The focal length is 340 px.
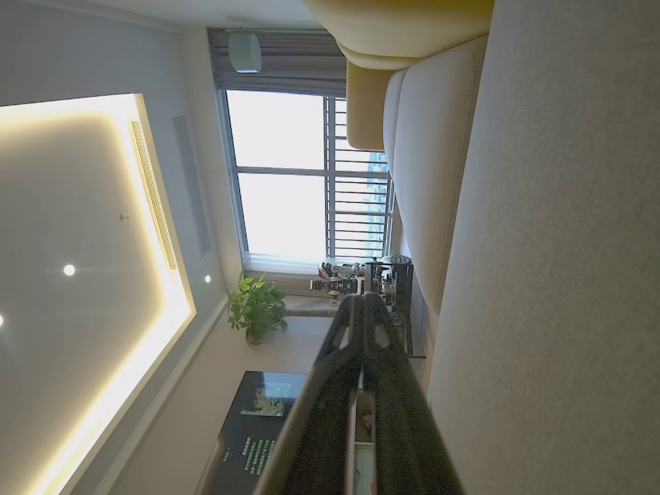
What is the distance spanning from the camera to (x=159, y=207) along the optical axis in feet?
9.547

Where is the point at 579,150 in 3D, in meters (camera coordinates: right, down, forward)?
(0.125, -0.048, 0.159)

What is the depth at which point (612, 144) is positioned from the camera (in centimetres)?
13.7

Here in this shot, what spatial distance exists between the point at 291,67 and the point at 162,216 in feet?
5.708

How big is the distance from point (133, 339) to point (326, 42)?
2.963 meters

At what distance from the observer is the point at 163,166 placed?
3037 millimetres

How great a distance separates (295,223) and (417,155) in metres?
3.247

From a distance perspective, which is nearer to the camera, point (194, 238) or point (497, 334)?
point (497, 334)

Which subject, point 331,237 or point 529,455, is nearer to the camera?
point 529,455

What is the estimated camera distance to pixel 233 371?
3.221 m

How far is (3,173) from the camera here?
1.787 m

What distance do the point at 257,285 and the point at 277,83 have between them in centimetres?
203.6

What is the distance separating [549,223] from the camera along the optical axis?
0.607ft

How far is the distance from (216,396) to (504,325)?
3.195 meters

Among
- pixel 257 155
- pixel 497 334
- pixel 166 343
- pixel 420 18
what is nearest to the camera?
pixel 497 334

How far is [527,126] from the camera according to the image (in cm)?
21.1

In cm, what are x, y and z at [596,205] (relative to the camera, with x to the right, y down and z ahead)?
(12.3, -1.9, 14.7)

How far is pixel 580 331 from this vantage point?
0.158 meters

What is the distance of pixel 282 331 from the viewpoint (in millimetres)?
3631

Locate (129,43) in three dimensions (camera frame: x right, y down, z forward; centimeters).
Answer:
(-143.1, -146.0, 248.9)

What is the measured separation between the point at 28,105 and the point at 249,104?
1.921 metres

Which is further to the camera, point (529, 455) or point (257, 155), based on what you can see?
point (257, 155)

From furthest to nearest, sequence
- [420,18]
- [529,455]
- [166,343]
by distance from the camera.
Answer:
[166,343]
[420,18]
[529,455]
